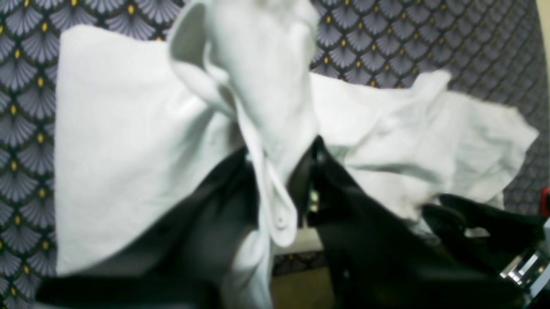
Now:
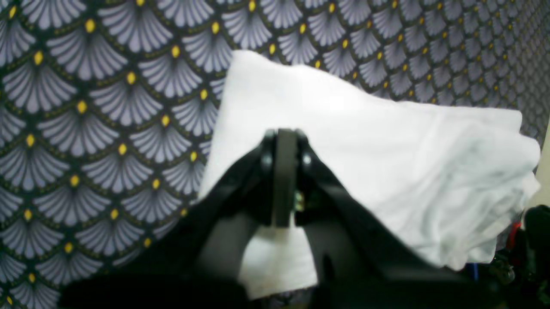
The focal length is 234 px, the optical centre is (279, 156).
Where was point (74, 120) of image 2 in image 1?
out of view
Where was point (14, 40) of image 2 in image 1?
out of view
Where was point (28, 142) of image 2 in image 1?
out of view
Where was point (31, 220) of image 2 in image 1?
out of view
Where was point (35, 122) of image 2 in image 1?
out of view
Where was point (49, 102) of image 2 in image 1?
out of view
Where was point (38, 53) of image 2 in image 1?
out of view
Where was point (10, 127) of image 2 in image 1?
out of view
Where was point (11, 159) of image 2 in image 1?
out of view
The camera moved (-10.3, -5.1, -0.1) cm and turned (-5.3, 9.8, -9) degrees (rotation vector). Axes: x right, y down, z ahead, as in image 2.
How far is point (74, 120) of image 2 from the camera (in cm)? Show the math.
Same point in image 1: out of view, so can't triangulate
Depth by eye ≈ 11.7 cm
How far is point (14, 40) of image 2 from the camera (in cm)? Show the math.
Same point in image 1: out of view, so can't triangulate
Depth by eye ≈ 10.1 cm
